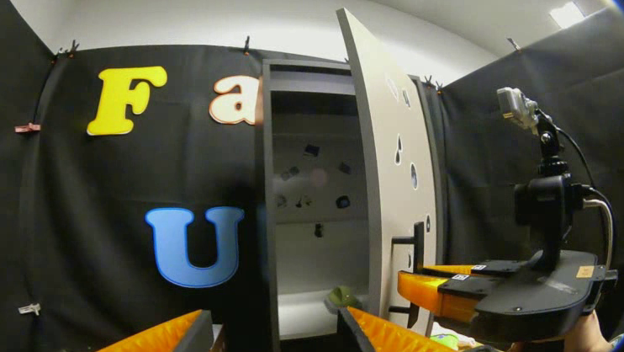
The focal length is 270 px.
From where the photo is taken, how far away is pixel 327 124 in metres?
0.876

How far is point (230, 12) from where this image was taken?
3.829 feet

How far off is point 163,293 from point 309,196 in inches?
23.88

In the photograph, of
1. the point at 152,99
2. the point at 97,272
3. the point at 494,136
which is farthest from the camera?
the point at 494,136

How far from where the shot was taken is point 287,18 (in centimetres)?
132.5

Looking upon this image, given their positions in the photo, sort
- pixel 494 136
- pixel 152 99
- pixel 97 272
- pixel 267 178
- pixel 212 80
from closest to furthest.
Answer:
pixel 267 178
pixel 97 272
pixel 152 99
pixel 212 80
pixel 494 136

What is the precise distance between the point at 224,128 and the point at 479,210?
1281mm

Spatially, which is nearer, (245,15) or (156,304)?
(156,304)

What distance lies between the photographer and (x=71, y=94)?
0.663 m

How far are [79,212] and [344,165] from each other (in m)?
0.893

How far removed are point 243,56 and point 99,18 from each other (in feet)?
2.740

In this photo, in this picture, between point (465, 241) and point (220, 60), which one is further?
point (465, 241)

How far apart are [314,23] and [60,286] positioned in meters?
1.921

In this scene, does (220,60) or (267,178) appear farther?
(220,60)

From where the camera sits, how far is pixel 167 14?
0.989m

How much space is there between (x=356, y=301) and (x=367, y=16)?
2.045 metres

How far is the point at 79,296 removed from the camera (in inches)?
21.44

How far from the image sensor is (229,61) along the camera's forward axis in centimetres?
103.6

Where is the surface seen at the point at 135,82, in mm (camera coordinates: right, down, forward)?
(-657, -418, 814)

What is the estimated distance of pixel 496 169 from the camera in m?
1.136

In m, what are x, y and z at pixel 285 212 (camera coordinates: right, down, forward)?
(-0.078, 0.125, 0.798)

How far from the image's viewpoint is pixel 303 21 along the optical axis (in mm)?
1373

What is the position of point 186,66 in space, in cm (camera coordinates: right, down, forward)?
(-49.4, -51.4, 92.9)
